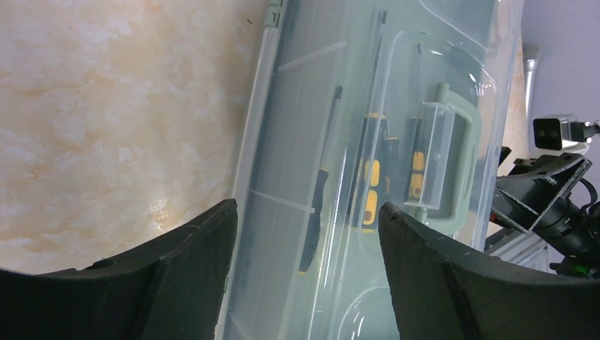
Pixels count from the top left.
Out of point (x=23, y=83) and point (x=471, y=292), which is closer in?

point (x=471, y=292)

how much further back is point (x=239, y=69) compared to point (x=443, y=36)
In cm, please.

11.5

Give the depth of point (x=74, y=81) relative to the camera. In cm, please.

29.3

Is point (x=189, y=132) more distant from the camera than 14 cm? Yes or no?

yes

